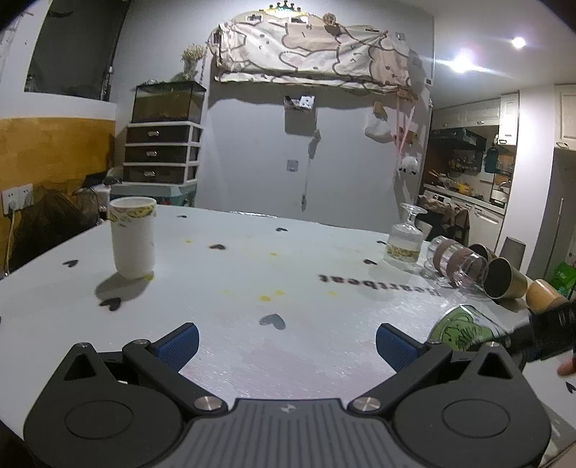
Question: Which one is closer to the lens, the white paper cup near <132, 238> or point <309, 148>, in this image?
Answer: Pretty sure it's the white paper cup near <132, 238>.

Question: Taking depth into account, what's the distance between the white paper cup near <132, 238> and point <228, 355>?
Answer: They're about 188 mm apart.

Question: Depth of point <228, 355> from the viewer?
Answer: It's about 229 mm away.

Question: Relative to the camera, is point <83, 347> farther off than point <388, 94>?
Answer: No.

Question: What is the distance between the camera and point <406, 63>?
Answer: It's roughly 935 mm from the lens.

